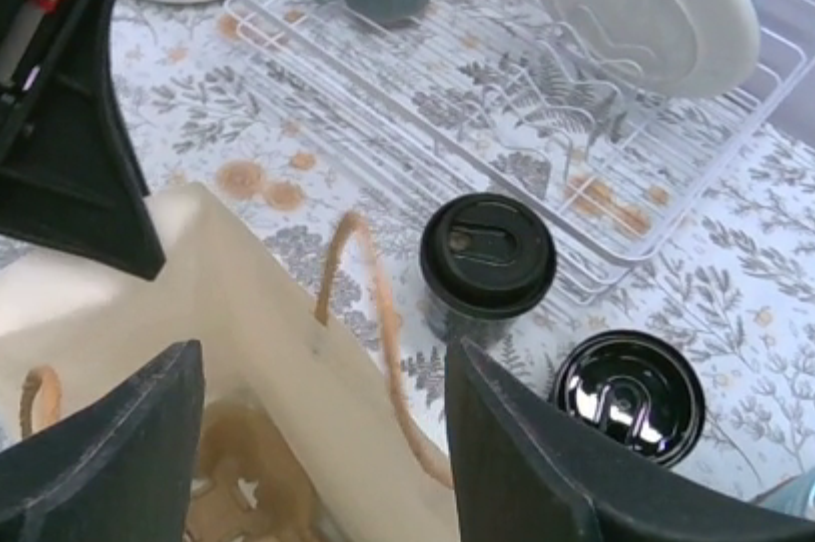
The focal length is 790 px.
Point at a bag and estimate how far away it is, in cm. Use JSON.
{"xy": [63, 325], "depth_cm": 33.0}
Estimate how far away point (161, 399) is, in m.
0.11
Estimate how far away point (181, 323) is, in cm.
38.4
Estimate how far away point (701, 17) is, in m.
0.55
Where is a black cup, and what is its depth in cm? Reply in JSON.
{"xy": [485, 255], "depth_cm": 49.8}
